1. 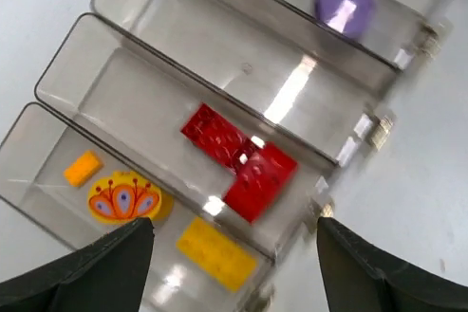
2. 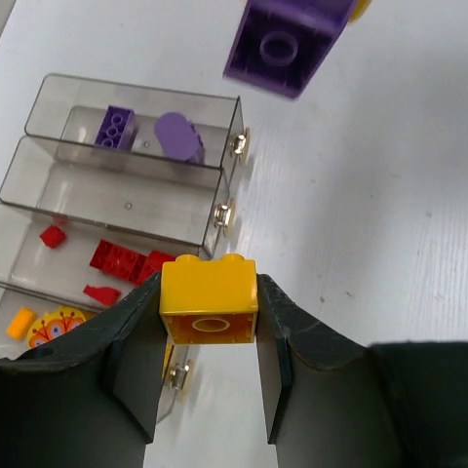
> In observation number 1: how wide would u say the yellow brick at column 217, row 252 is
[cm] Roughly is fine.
3 centimetres.
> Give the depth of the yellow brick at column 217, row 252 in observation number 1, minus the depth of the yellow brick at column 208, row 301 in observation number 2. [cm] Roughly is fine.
19 centimetres.
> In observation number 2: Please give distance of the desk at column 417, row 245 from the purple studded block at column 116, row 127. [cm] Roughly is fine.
36 centimetres.
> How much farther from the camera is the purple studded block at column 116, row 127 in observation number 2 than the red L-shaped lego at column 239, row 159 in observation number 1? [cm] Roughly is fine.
14 centimetres.
